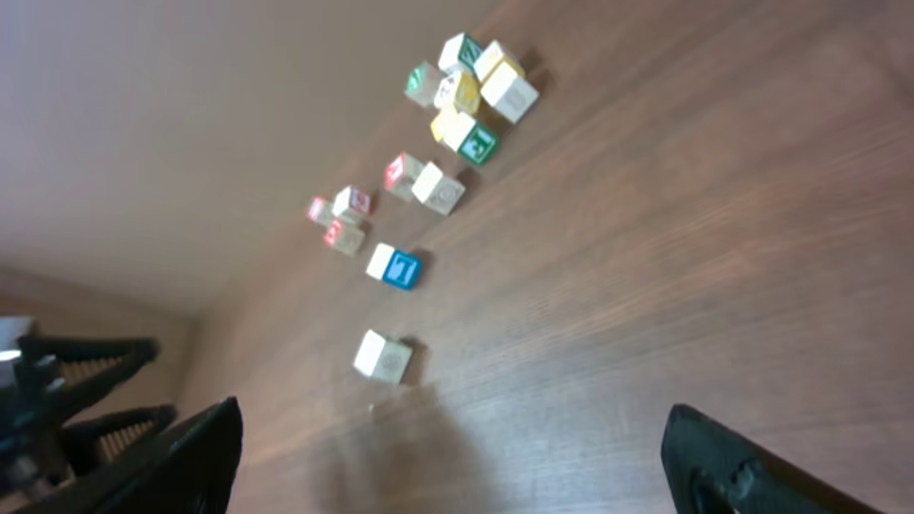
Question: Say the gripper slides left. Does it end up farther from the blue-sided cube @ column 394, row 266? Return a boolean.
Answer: False

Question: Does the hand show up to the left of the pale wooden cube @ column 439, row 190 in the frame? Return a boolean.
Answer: False

